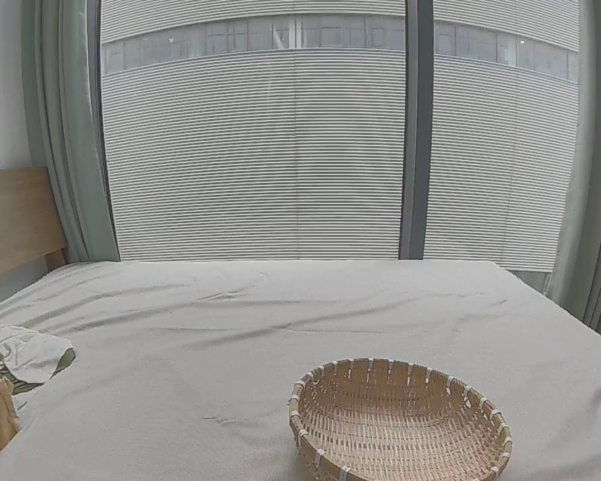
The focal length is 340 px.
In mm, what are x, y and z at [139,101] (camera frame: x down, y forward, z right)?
(-653, 1476, -718)

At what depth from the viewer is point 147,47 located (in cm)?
143.7

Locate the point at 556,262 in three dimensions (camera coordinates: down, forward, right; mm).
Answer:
(43, 1315, 1146)

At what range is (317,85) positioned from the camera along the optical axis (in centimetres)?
144.1

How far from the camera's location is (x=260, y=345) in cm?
68.5

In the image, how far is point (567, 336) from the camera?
0.684 metres

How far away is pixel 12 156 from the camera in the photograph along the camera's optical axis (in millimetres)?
1266

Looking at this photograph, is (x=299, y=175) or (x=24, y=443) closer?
(x=24, y=443)

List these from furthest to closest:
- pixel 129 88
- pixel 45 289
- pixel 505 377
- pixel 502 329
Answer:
1. pixel 129 88
2. pixel 45 289
3. pixel 502 329
4. pixel 505 377

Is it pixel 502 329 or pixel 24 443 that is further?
pixel 502 329

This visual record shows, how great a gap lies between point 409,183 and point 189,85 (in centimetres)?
103.2

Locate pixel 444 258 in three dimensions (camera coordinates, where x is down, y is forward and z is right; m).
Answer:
(0.060, 1.420, 0.623)

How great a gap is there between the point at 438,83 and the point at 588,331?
1.061 metres

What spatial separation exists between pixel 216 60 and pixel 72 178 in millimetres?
803

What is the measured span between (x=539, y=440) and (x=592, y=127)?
1.393 meters

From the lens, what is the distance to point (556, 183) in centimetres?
130.2

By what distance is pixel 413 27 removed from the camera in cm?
128.6

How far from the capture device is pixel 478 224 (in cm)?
138.0

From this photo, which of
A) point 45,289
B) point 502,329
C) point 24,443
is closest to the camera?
point 24,443

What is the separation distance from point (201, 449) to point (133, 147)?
1.461m

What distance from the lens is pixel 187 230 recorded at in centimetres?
155.3

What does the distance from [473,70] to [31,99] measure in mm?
1893

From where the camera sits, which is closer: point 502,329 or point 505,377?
point 505,377
